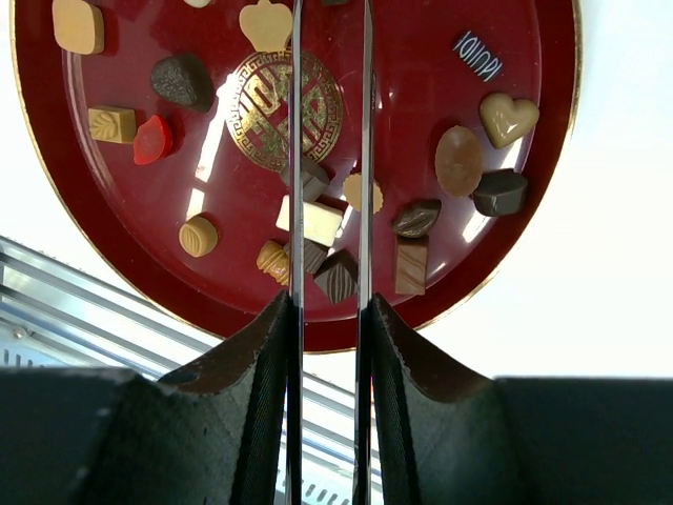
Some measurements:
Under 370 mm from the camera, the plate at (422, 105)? yep
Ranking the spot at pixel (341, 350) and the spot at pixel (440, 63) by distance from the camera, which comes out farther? spot at pixel (341, 350)
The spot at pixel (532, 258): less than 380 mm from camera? yep
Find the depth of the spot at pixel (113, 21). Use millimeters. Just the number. 233
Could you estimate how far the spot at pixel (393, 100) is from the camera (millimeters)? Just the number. 225
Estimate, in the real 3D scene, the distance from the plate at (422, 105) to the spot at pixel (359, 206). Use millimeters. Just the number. 65
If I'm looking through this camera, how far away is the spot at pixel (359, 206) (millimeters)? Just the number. 233
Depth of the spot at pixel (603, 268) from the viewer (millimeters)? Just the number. 246
